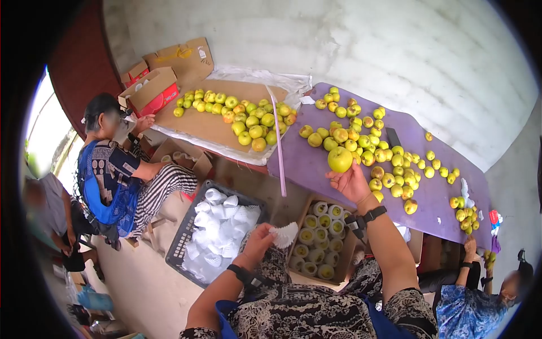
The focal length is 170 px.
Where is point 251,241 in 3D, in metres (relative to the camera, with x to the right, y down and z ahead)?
(-0.099, 0.183, 0.450)

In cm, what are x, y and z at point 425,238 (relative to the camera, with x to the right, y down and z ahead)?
(96.2, 44.3, 86.1)

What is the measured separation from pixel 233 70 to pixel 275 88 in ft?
1.661

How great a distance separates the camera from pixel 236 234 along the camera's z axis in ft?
2.392

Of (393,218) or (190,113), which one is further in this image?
(190,113)

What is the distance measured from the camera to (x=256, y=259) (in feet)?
1.435

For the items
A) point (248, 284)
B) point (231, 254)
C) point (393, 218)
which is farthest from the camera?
point (231, 254)

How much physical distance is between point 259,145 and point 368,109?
78.4 cm

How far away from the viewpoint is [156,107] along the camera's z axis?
86.8cm

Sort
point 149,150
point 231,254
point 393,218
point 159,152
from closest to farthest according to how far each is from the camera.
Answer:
point 393,218
point 231,254
point 159,152
point 149,150

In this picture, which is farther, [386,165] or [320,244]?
[320,244]

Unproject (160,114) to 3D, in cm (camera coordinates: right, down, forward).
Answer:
(-88.0, -42.0, 90.9)

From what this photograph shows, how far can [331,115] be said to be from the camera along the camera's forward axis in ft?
3.044

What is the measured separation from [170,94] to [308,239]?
52.87 inches

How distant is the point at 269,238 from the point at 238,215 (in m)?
0.363

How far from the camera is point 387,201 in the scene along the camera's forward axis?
658mm

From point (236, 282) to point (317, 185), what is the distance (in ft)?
1.604

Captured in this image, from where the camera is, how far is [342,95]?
3.262 feet

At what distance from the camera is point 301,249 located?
0.827 meters

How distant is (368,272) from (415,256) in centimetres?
49.2

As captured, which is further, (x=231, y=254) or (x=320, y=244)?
(x=320, y=244)

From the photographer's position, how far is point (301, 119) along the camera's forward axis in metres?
0.900

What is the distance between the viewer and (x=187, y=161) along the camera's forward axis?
2.946ft
